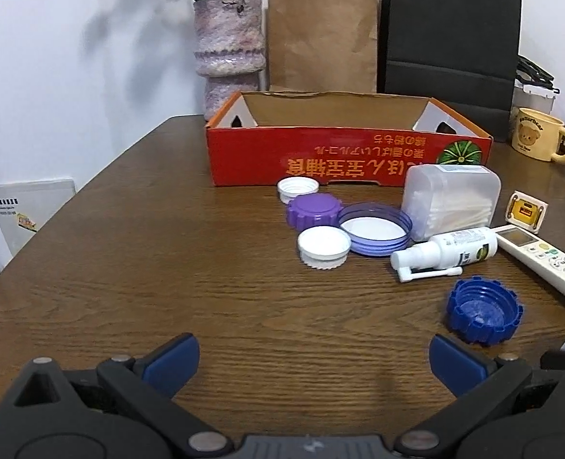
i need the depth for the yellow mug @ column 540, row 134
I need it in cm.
50.6 cm.
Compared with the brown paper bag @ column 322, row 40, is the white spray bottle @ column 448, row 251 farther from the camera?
No.
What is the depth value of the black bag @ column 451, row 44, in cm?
53.3 cm.
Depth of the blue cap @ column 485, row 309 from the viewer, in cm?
22.2 cm.
